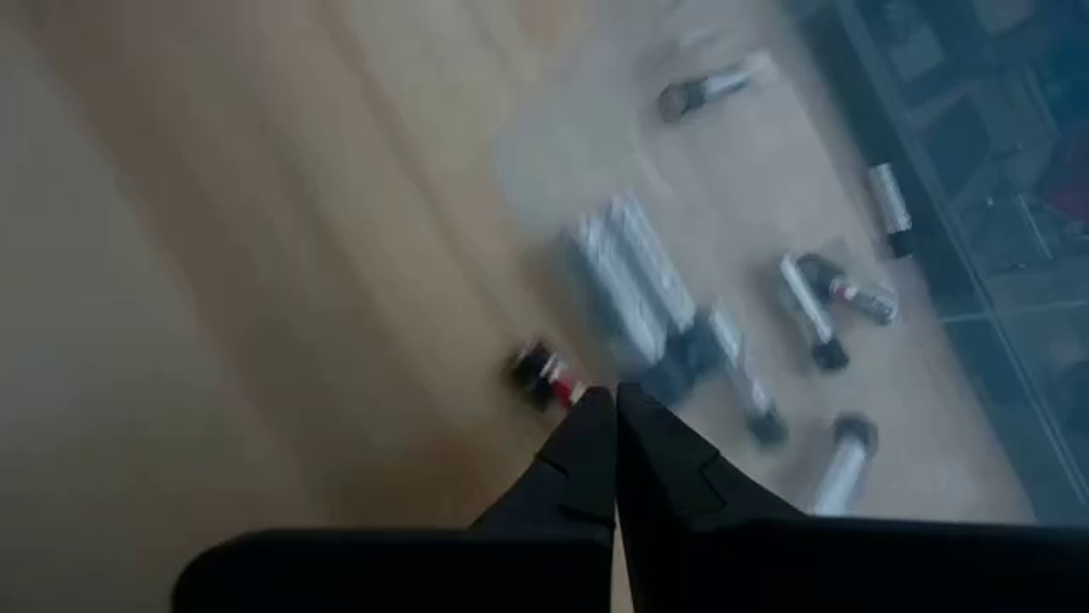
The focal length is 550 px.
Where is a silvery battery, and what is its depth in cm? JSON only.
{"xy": [633, 326], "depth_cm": 12.4}
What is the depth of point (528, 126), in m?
0.143
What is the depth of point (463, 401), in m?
0.112
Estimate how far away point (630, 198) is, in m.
0.157
